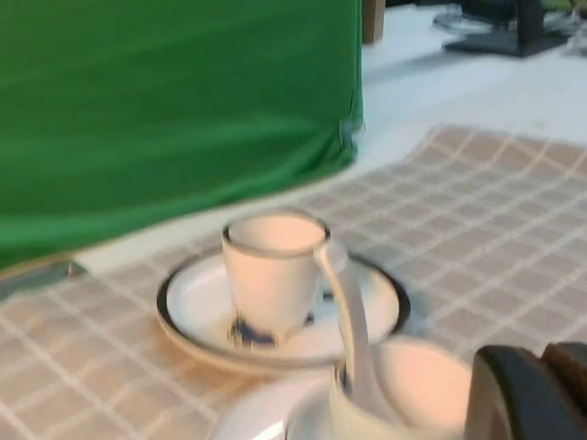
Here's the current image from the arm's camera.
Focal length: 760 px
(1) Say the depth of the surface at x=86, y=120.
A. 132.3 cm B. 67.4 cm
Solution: B.
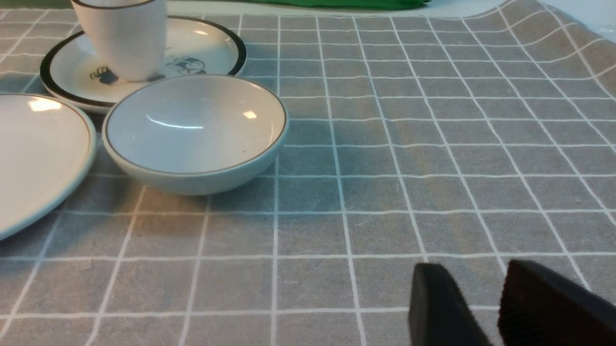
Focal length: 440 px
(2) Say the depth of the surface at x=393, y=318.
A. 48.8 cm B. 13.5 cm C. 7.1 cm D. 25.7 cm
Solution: D.
